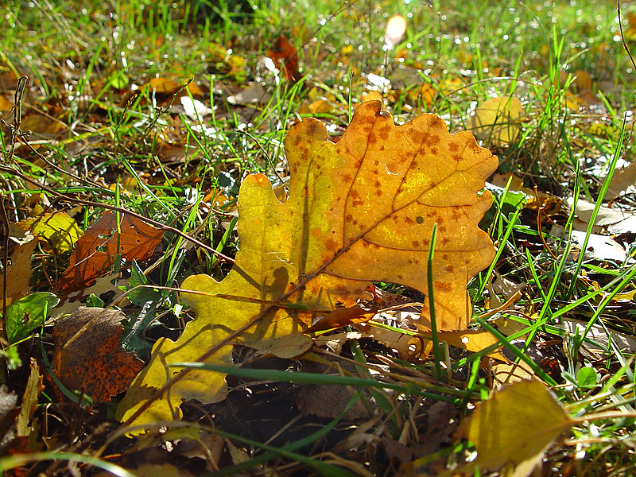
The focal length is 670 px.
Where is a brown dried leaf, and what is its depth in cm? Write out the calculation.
Location: (106, 250)
Edges: (57, 284), (150, 225)
Span in the image = √((150 - 57)² + (284 - 225)²) = 110 px
True span ≈ 3.6 cm
Distance from the camera = focal length × true span / span in the image = 670 × 3.6 / 110 = 21.9 cm
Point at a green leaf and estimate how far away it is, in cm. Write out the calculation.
Location: (28, 314)
Edges: (7, 334), (52, 293)
Span in the image = √((52 - 7)² + (334 - 293)²) = 61 px
True span ≈ 1.7 cm
Distance from the camera = focal length × true span / span in the image = 670 × 1.7 / 61 = 18.7 cm
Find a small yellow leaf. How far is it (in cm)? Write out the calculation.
Location: (54, 230)
Edges: (18, 222), (79, 238)
Span in the image = √((79 - 18)² + (238 - 222)²) = 63 px
True span ≈ 2.2 cm
Distance from the camera = focal length × true span / span in the image = 670 × 2.2 / 63 = 23.4 cm
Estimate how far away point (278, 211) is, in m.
0.18
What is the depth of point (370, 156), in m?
0.18
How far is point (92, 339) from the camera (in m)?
0.18
